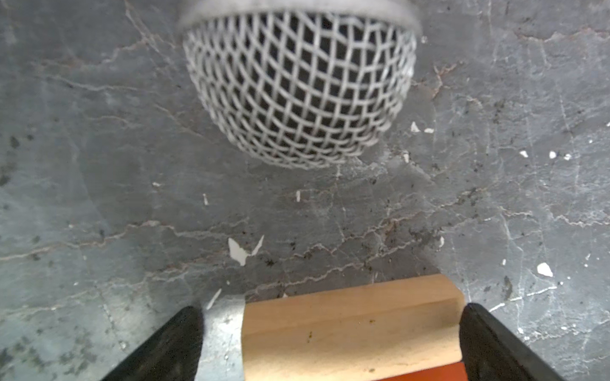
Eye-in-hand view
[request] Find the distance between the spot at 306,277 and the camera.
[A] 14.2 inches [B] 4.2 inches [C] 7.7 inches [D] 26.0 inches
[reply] [B]
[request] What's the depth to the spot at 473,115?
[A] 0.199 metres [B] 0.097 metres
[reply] [B]
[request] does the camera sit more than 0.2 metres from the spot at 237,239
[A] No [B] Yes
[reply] [A]
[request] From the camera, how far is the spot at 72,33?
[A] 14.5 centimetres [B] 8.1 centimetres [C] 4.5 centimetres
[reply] [B]
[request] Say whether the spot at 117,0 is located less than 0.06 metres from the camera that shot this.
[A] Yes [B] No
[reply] [B]
